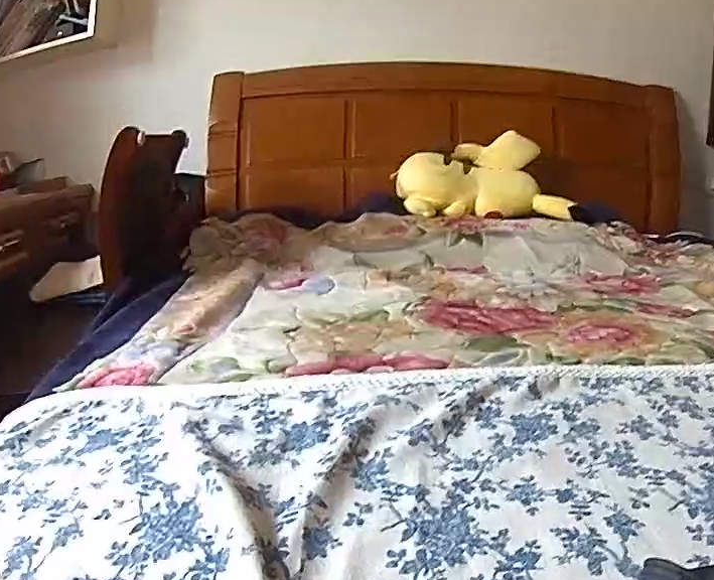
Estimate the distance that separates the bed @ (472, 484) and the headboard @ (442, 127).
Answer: 1.49 metres
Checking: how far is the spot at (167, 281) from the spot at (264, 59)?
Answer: 0.95 metres
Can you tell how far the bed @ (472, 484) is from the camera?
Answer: 0.48 metres
